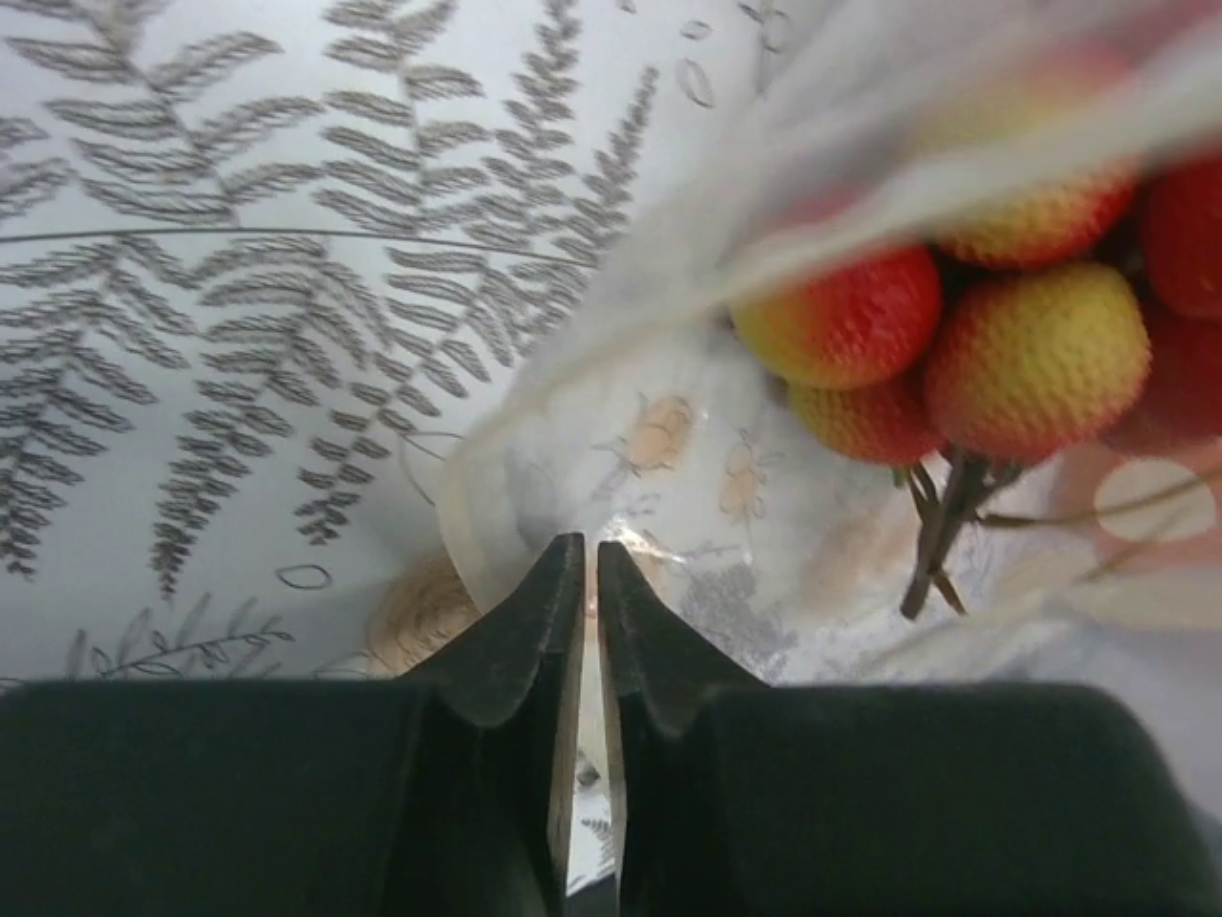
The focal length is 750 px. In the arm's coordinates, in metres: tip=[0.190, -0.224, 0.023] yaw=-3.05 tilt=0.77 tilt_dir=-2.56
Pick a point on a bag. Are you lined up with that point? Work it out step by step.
Bag: at (642, 434)
Spot straight below the gripper: (558, 533)
Gap right in the picture ≈ 0.022 m
Gap up in the picture ≈ 0.016 m
Picture right, in the arm's axes = (cos(yaw), sin(yaw)) = (cos(-3.05), sin(-3.05)) = (-0.996, -0.091)
Picture up, in the arm's axes = (-sin(yaw), cos(yaw)) = (0.091, -0.996)
Move = gap right × picture right + gap up × picture up = 0.022 × (-0.996, -0.091) + 0.016 × (0.091, -0.996) = (-0.020, -0.018) m
Goal = tip + move = (0.190, -0.224) + (-0.020, -0.018) = (0.170, -0.242) m
Length of the move = √((-0.020)² + (-0.018)²) = 0.027 m
Lined up (within 0.02 m)? 0.027 ≥ 0.02, so no
